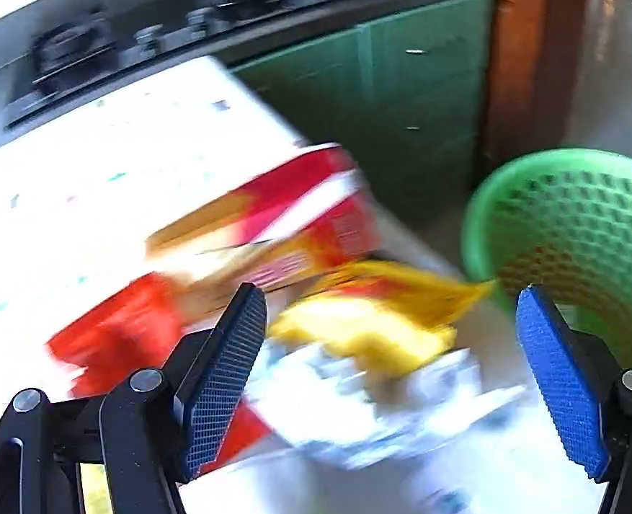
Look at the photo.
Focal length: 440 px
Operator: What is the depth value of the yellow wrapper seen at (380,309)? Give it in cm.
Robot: approx. 21.5 cm
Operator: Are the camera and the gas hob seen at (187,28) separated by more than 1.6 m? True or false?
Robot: false
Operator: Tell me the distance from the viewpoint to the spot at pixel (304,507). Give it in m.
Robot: approx. 0.223 m
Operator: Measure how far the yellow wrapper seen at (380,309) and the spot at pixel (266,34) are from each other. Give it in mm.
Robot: approx. 661 mm
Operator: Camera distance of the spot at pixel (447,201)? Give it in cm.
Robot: approx. 136.3 cm
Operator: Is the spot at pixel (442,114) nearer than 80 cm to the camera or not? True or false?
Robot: false
